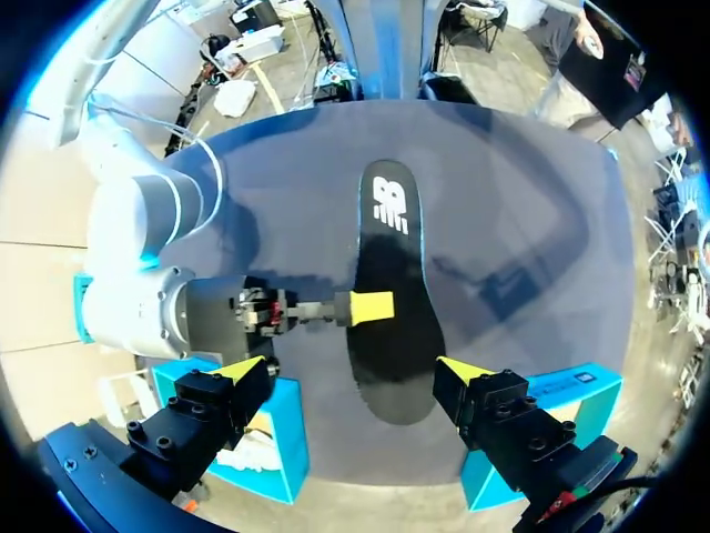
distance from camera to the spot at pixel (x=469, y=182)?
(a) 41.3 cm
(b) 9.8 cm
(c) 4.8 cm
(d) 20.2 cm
a

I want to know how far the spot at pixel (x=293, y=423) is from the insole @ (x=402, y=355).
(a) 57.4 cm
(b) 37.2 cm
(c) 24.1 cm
b

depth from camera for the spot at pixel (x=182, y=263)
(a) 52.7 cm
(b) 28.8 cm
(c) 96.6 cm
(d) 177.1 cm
a

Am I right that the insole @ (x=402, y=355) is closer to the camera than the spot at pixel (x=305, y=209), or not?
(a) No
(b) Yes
b

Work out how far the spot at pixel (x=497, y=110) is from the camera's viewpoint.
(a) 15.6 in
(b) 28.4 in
a

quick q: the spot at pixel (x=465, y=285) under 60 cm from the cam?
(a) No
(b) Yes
b

